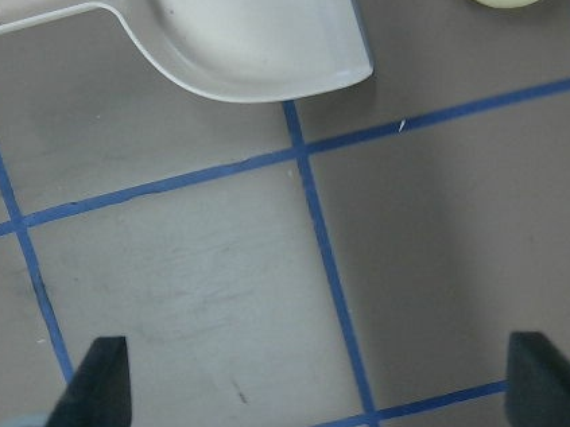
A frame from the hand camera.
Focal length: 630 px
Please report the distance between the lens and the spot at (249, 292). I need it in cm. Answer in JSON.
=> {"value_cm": 52.3}
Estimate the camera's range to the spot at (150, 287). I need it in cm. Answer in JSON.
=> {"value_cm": 52.2}
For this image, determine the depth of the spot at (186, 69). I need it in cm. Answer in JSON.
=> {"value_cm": 46.7}
